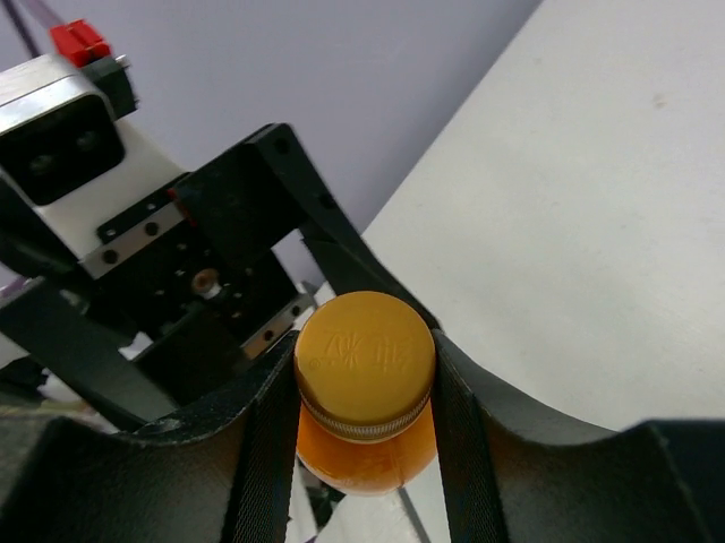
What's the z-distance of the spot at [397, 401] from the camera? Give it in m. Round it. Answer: The camera is 0.12 metres from the spot at [397, 401].
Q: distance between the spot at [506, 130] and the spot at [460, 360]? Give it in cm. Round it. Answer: It comes to 54 centimetres.
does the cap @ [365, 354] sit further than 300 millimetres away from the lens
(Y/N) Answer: N
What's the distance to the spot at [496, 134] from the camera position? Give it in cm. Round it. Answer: I'd estimate 60 centimetres.
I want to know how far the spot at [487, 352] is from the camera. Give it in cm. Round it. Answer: The depth is 45 centimetres.
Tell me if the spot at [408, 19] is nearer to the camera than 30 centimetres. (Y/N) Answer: N
